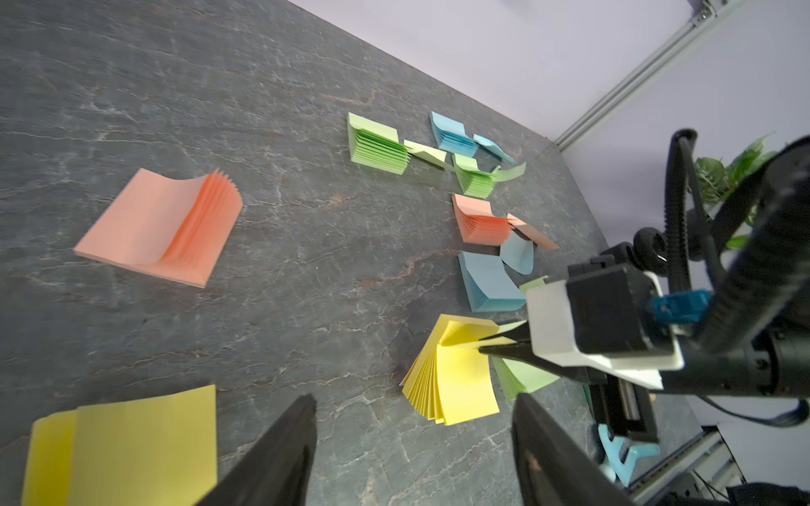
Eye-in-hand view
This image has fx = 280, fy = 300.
What's the camera depth reading for the thin light blue page near (519, 248)?
About 18.7 inches from the camera.

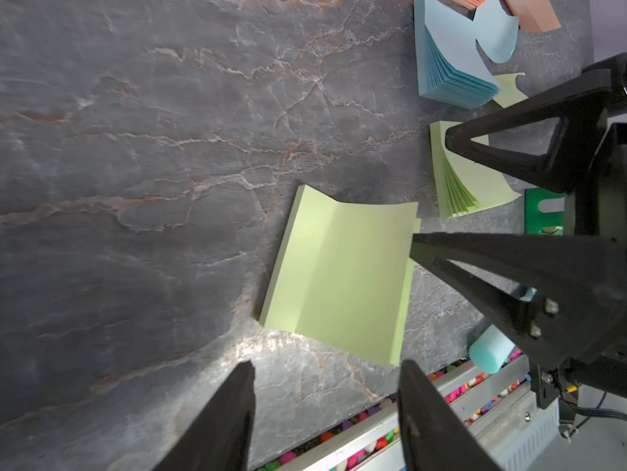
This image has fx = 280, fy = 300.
What's the camera depth reading for the green sheet near (343, 270)?
About 6.0 inches from the camera.

